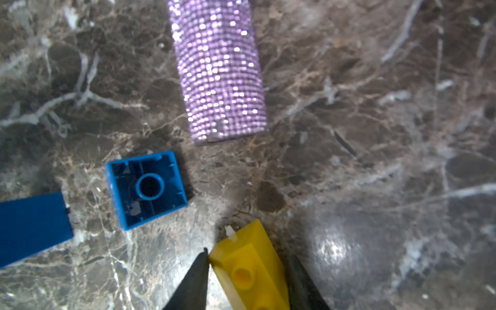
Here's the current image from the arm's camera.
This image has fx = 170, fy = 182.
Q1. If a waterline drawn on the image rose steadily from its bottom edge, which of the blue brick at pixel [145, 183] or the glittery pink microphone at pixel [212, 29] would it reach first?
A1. The blue brick

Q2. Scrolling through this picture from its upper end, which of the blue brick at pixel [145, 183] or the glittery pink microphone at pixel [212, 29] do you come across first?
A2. The glittery pink microphone

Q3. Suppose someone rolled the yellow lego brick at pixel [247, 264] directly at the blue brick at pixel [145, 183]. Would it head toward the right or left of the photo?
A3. Left

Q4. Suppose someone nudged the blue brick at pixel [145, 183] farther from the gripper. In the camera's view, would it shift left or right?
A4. Left

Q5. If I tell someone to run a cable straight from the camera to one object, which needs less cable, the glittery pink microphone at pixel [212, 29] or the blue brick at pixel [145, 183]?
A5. The glittery pink microphone

